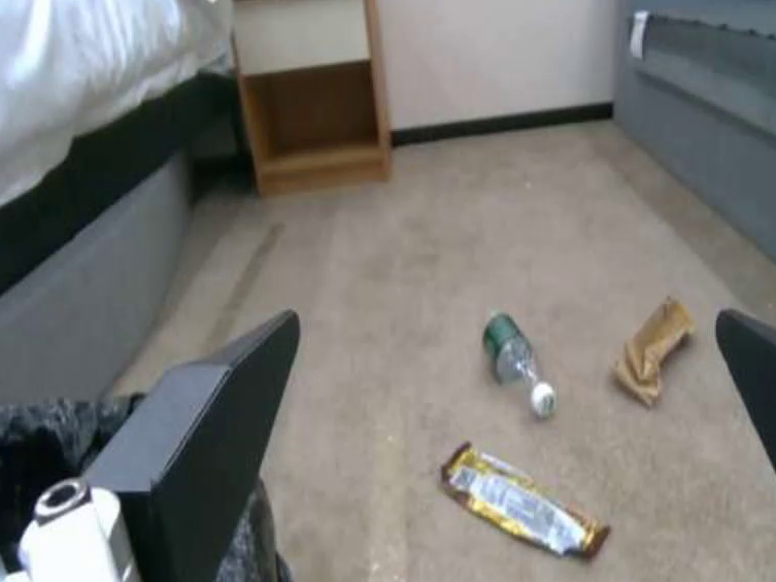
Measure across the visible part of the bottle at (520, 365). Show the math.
Actual span ≈ 6.5 cm
Endpoints: (497, 378), (535, 358)
Apparent span = √((535 - 497)² + (378 - 358)²) = 43 px
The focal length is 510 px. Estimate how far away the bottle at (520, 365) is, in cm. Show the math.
Depth = focal length · actual span / apparent span = 510 · 6.5 / 43 = 77.1 cm
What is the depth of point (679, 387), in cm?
73.0
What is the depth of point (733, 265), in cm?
98.3
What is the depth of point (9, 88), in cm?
64.0
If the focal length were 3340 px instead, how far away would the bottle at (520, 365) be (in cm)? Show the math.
Depth = focal length · actual span / apparent span = 3340 · 6.5 / 43 = 504.9 cm
